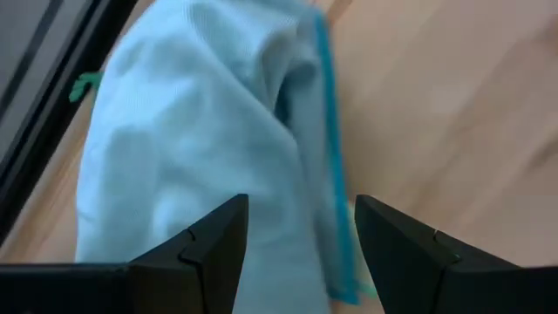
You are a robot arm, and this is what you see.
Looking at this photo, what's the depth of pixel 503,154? 156 millimetres
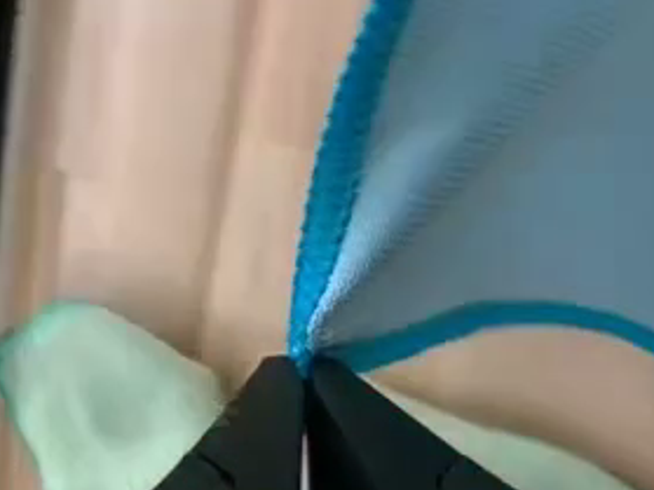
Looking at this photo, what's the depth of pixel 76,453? 273 millimetres
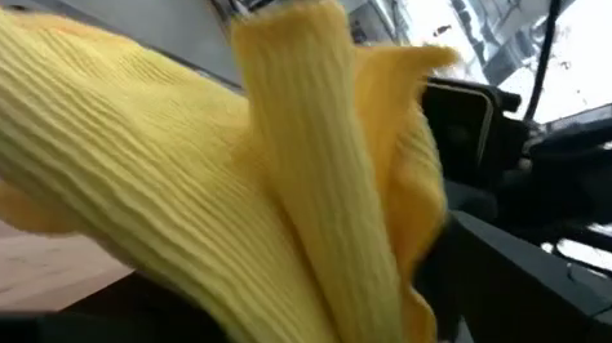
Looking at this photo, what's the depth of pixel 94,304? 60 millimetres
